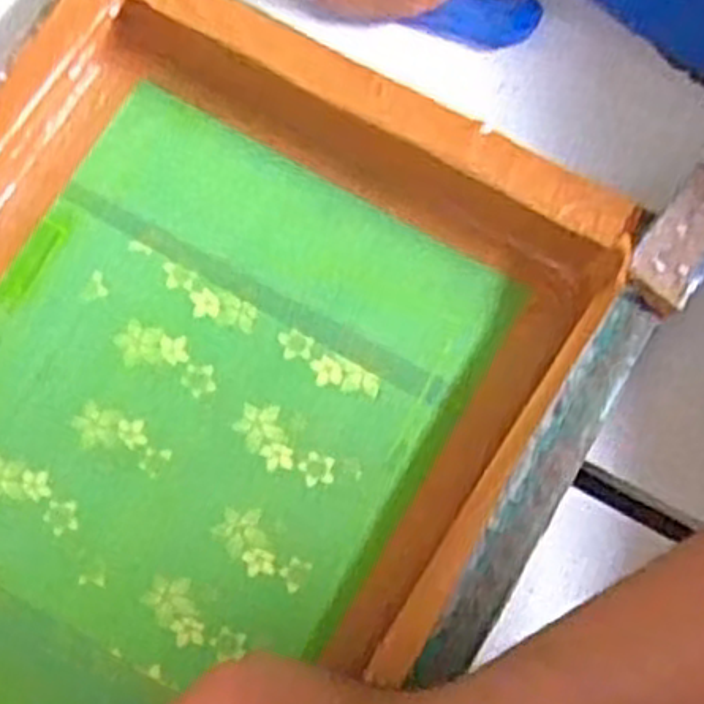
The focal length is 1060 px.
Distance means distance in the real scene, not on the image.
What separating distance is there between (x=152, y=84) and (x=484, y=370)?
0.782 feet

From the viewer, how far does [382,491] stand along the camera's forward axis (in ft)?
1.775

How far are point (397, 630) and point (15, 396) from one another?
0.745 feet

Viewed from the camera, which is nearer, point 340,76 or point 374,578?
point 374,578

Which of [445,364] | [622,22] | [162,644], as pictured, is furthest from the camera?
[622,22]

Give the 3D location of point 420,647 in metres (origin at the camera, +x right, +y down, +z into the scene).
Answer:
(0.032, 0.140, 0.495)

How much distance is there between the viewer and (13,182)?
0.566m

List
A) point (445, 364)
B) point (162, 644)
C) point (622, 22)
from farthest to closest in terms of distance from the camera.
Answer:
point (622, 22)
point (445, 364)
point (162, 644)

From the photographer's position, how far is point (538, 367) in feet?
1.843

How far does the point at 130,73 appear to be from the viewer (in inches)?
23.30

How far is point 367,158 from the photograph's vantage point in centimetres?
58.8

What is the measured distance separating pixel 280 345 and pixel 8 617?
0.652 ft

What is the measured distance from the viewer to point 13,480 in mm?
514

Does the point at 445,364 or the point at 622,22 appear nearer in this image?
the point at 445,364

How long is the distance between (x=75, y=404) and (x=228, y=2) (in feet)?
0.743

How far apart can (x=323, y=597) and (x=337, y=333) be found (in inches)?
5.52

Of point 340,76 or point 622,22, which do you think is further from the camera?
point 622,22

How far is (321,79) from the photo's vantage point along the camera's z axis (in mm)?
581

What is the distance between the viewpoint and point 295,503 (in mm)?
534

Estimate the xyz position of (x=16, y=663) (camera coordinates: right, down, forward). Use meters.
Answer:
(-0.163, 0.151, 0.484)

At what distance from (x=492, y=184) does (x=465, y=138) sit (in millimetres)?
27

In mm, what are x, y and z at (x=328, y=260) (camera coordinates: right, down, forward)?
(-15, -47, 583)

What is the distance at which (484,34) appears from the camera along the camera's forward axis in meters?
0.643
